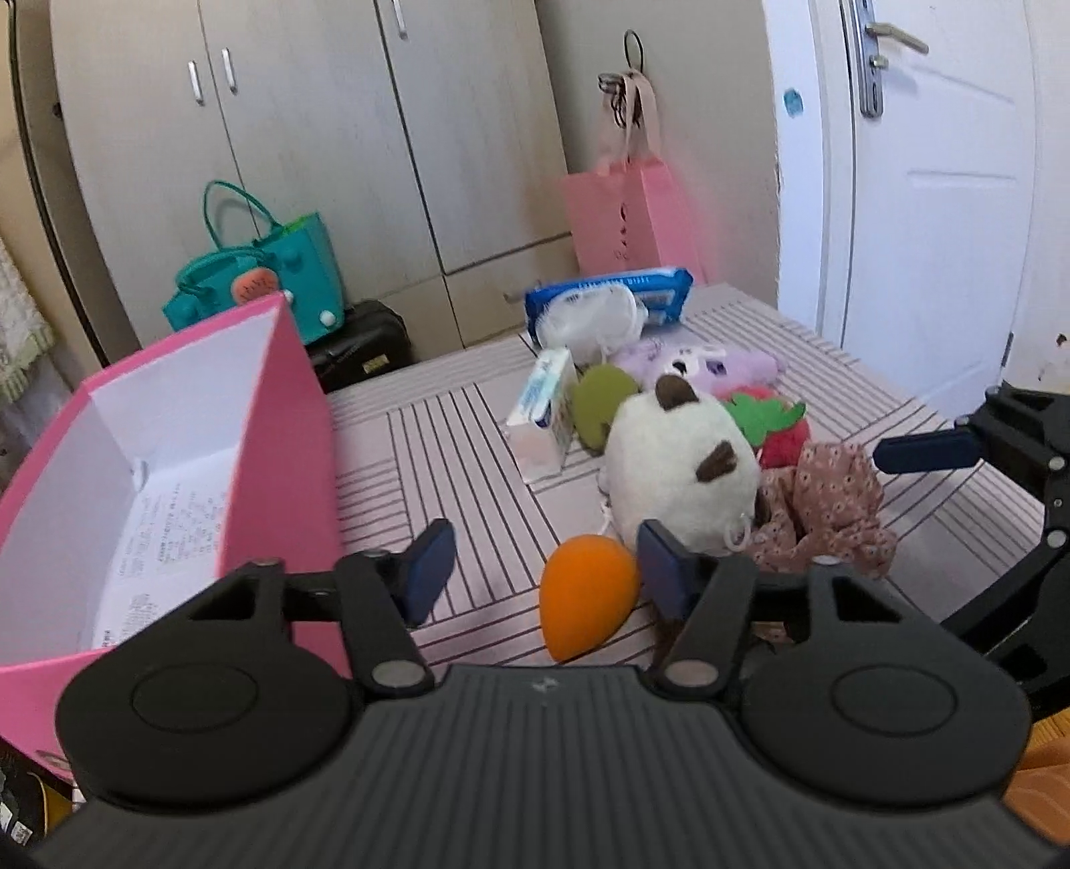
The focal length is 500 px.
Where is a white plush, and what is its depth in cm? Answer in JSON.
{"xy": [655, 450], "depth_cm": 19.8}
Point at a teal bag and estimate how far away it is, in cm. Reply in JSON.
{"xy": [295, 251], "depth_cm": 74.4}
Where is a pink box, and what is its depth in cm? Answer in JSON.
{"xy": [187, 462], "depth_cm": 34.5}
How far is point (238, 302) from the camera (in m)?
0.712
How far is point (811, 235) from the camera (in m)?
0.588
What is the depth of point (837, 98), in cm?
48.3
